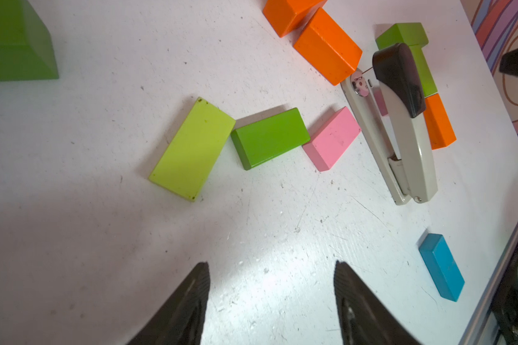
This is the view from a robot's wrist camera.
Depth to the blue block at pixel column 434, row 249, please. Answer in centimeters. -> 21.9 centimeters.
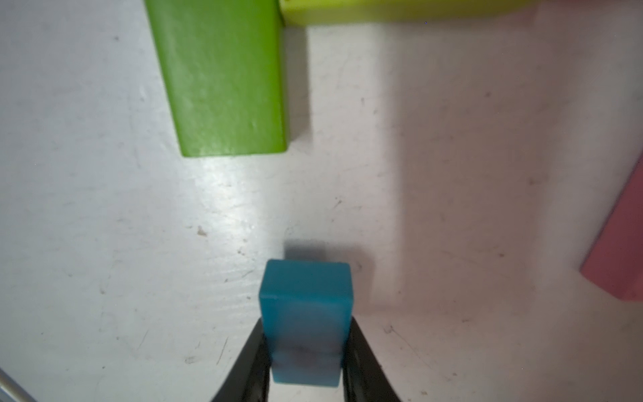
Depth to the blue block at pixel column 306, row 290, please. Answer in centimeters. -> 7.2 centimeters.
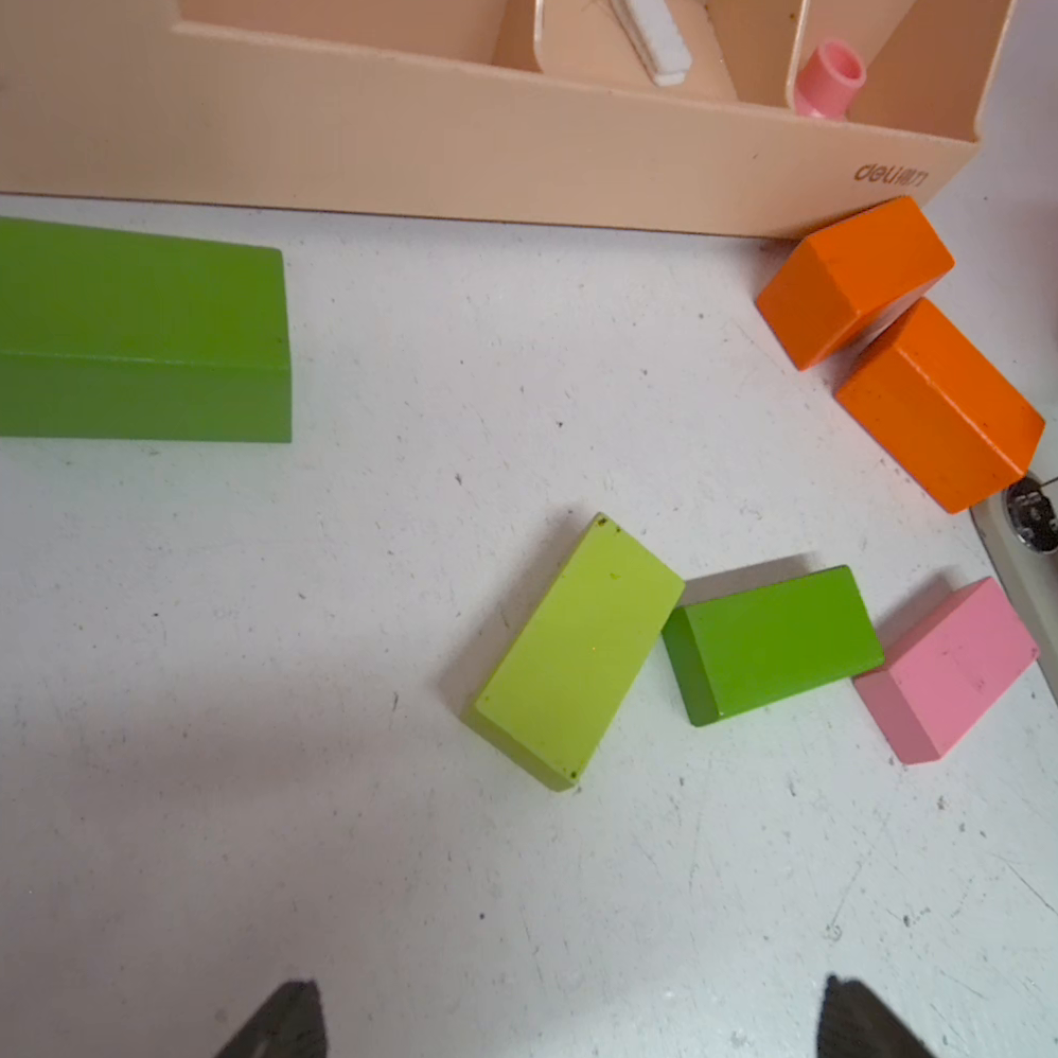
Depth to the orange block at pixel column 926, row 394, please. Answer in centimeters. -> 22.8 centimeters.
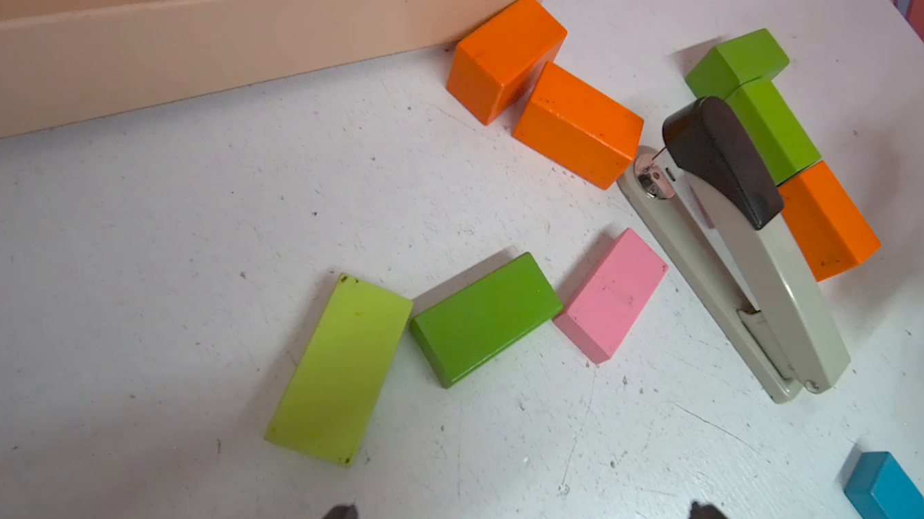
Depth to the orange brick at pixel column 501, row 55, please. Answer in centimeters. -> 22.1 centimeters.
